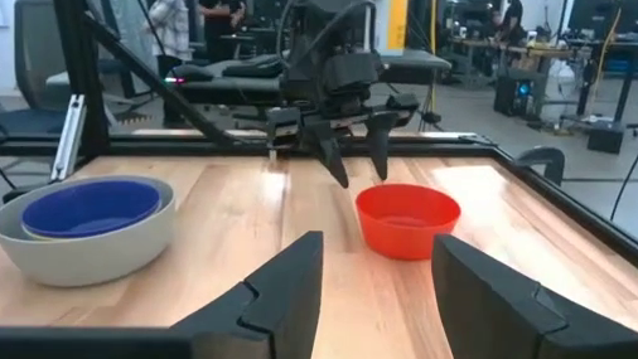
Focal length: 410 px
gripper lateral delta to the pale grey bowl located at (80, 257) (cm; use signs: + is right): -25.4
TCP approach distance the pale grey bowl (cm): 22.5
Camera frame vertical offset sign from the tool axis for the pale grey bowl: down
